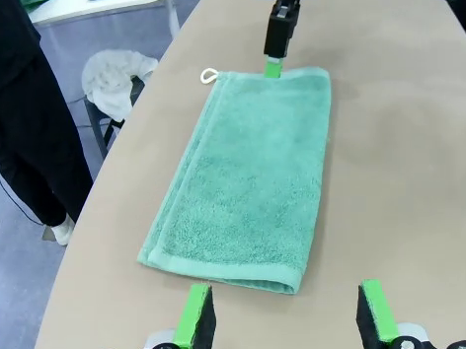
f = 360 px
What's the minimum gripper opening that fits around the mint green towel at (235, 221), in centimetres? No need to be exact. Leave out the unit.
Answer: 18
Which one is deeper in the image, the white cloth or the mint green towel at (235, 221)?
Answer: white cloth
